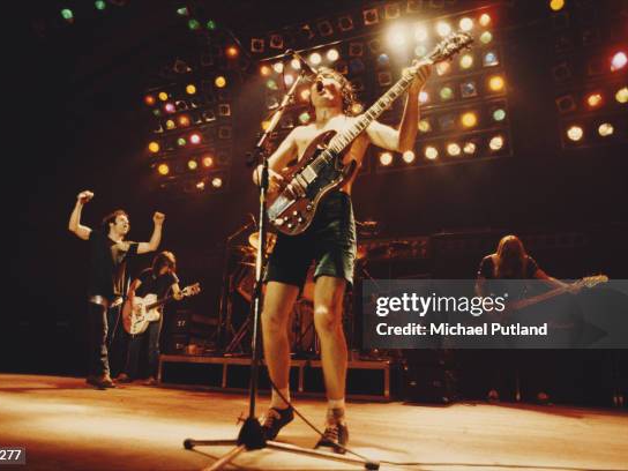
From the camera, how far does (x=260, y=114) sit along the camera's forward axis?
29.6ft

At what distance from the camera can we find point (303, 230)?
231cm

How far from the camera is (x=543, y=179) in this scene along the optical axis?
6.85 m

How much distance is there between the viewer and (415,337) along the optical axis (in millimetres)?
5639

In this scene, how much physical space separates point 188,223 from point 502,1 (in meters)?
6.84

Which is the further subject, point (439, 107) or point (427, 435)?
point (439, 107)

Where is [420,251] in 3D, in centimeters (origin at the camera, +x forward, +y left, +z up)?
(706, -165, -24)

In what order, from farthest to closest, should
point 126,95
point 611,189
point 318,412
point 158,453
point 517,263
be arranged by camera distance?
1. point 126,95
2. point 611,189
3. point 517,263
4. point 318,412
5. point 158,453

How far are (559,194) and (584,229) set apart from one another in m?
0.78

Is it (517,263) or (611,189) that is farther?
(611,189)

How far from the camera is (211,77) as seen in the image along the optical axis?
924 centimetres

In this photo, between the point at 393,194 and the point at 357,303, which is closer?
the point at 357,303

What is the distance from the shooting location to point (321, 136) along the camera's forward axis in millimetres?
2428

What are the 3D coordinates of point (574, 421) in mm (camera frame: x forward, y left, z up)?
(3736, -2105, -1510)

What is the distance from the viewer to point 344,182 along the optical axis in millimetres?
2390

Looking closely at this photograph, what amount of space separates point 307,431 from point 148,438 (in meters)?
0.93

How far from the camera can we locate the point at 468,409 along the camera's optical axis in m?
4.42

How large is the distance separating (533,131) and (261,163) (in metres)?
6.13

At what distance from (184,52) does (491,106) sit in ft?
19.7

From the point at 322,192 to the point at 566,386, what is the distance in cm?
462

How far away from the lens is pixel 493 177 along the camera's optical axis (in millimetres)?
7153

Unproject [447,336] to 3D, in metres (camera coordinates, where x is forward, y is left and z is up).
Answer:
(5.67, -1.65, -1.25)

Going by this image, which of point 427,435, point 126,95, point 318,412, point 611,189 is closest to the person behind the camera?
point 427,435
